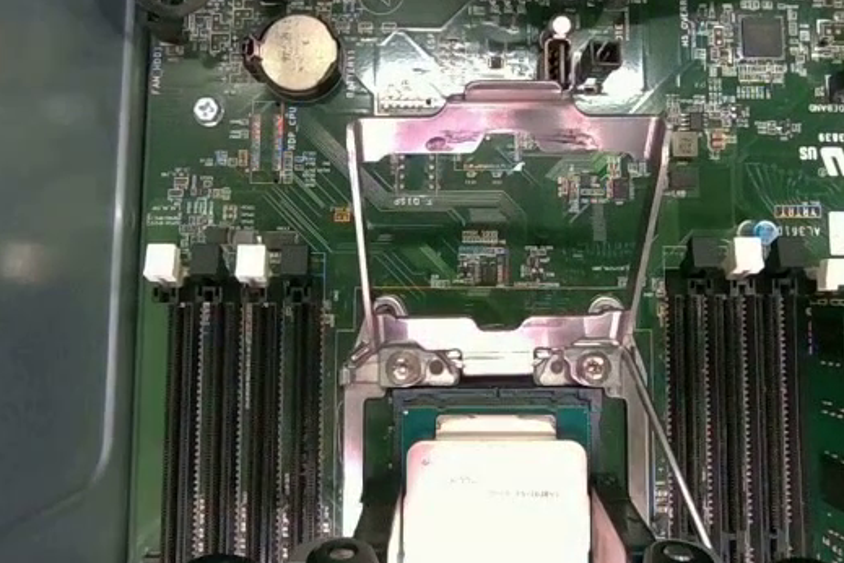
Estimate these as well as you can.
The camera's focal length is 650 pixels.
Is the breadth of the coin battery at (296, 56) smaller than 4 cm? -> Yes
For this image, determine the depth of the coin battery at (296, 56). I need it in cm. -> 16.3
